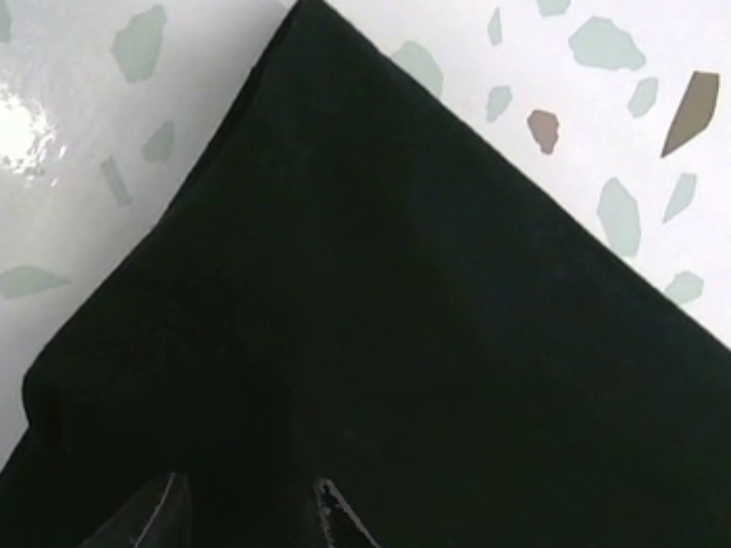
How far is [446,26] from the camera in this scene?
0.662ft

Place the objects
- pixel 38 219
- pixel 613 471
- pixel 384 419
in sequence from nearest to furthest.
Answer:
pixel 38 219 → pixel 384 419 → pixel 613 471

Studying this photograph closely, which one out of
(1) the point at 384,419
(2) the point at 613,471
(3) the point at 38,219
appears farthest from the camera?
(2) the point at 613,471

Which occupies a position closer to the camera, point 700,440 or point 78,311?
point 78,311

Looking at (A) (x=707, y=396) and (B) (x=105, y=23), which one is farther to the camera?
(A) (x=707, y=396)

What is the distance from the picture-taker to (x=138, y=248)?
17.4 cm

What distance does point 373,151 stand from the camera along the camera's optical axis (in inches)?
7.53

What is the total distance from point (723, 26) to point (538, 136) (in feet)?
0.21

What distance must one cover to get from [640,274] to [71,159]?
0.473ft

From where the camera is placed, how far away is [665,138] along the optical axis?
225 millimetres

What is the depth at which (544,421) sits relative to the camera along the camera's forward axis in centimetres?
20.9

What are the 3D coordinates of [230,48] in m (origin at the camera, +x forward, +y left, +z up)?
(0.183, 0.030, 0.049)

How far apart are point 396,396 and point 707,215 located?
0.10 meters

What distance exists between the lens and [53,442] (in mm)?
165

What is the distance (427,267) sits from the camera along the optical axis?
0.639 ft

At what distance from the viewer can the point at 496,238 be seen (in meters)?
0.20

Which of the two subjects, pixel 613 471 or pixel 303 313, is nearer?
pixel 303 313

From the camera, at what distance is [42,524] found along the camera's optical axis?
0.16 metres

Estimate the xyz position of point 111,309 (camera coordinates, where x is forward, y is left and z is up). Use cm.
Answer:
(17.1, 5.5, -0.8)

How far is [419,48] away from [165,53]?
2.36 inches

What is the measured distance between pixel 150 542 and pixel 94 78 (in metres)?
0.11

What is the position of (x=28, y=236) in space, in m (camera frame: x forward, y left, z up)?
(0.166, 0.071, 0.008)

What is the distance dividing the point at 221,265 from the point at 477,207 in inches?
2.52
